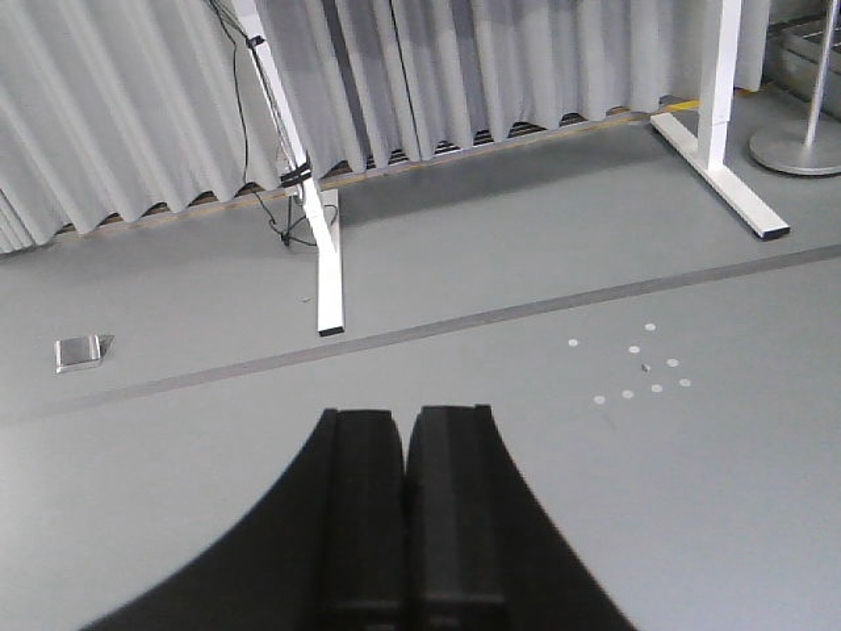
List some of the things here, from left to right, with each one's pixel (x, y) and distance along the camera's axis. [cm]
- gray curtain: [125, 108]; 193.4 cm
- black cable: [298, 174]; 160.5 cm
- white metal stand: [330, 305]; 160.1 cm
- gray curtain: [363, 78]; 192.4 cm
- white metal stand: [706, 153]; 171.3 cm
- round metal base stand: [778, 147]; 173.7 cm

